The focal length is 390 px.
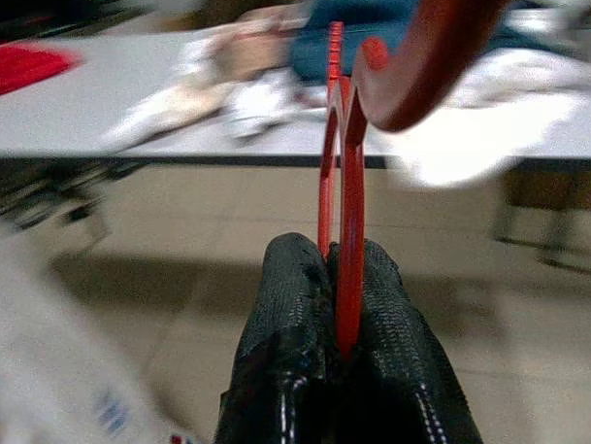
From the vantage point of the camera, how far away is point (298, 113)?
45.2cm

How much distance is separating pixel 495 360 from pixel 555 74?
734mm

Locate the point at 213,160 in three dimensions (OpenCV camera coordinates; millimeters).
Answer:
(-85, -64, 415)

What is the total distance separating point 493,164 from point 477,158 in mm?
13

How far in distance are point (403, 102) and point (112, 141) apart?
44.1 cm

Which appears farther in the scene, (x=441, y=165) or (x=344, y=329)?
(x=441, y=165)

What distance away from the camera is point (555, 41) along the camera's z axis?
0.47 meters

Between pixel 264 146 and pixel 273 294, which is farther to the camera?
pixel 264 146

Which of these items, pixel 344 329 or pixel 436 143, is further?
pixel 436 143

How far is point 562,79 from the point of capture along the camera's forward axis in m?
0.43

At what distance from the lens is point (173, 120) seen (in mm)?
455

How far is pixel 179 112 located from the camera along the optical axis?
46.3 cm

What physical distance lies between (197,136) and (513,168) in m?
0.33

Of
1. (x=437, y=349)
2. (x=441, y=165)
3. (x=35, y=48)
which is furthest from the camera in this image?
(x=35, y=48)

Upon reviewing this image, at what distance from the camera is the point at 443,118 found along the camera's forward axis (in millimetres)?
397

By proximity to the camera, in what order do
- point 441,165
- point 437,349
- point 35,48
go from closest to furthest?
point 437,349 → point 441,165 → point 35,48

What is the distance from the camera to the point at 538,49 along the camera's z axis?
1.505 ft

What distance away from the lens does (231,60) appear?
47.9 cm

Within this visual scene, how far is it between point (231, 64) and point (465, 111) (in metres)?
0.27

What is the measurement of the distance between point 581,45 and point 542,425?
752 millimetres

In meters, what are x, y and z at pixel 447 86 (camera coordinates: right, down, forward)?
(0.024, -0.021, 0.062)

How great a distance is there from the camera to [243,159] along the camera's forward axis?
1.337 feet

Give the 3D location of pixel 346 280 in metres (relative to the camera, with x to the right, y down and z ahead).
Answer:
(0.008, 0.009, 0.065)
